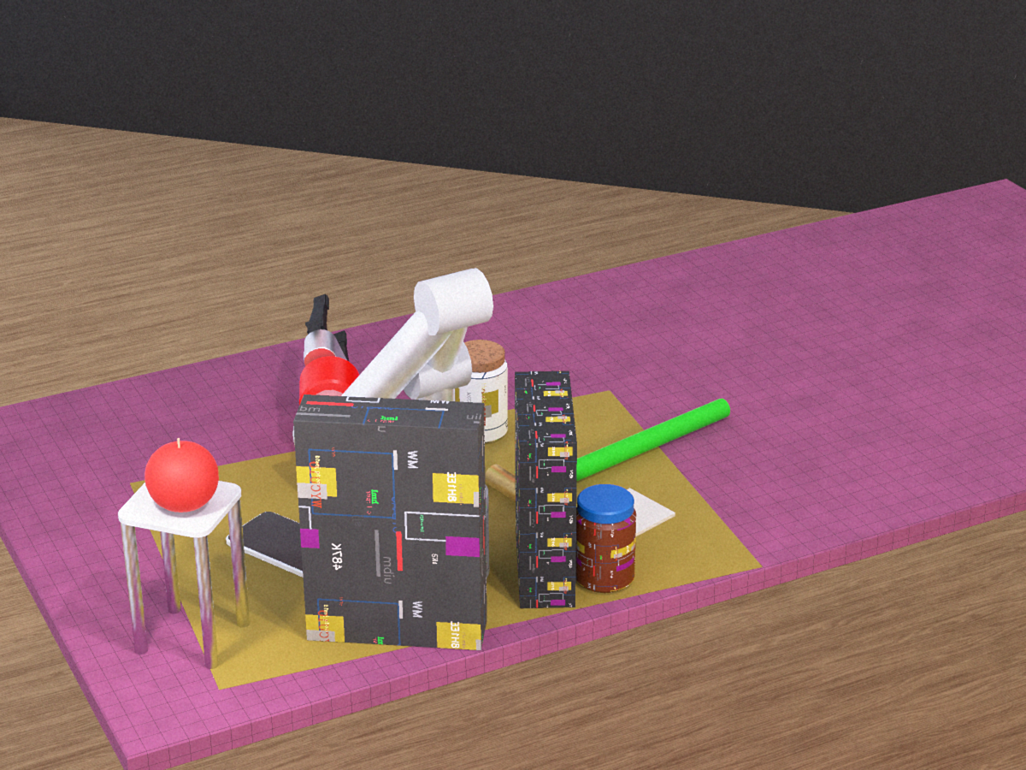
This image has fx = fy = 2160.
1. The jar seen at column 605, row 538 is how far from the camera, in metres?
2.35
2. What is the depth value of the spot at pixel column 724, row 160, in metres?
5.42
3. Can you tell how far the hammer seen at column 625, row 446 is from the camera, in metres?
2.63
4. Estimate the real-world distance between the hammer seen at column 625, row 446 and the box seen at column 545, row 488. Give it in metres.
0.35
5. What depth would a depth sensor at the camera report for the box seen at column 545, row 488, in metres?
2.30
